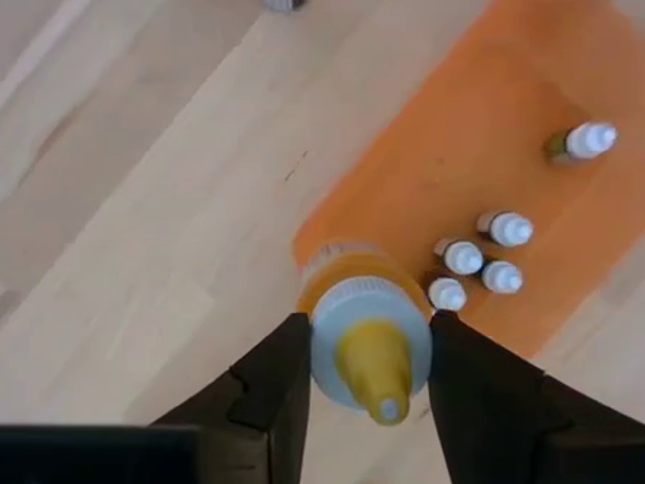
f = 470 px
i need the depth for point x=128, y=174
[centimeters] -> 28.0 centimeters
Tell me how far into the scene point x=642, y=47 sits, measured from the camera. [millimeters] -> 281 millimeters
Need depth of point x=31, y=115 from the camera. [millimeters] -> 276 millimeters
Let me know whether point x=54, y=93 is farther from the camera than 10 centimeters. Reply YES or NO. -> YES
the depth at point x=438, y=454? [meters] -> 0.077 meters
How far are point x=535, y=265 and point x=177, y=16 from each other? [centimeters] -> 26.1 centimeters
